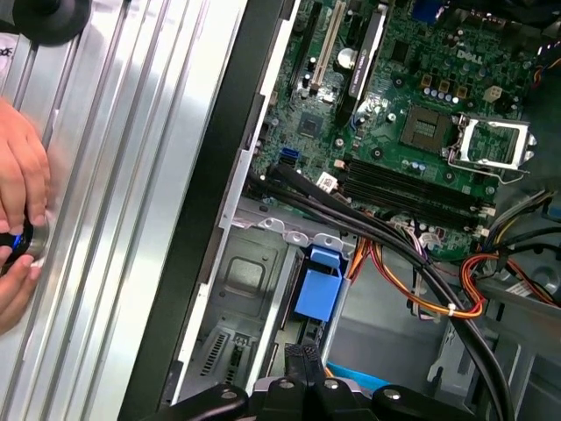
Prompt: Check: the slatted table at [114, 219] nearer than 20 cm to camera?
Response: no

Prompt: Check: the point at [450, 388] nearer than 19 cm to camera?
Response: no

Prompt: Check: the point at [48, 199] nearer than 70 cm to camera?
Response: yes

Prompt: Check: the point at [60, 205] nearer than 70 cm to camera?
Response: yes

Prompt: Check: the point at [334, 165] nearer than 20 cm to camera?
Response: no

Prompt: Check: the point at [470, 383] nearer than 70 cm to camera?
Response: yes

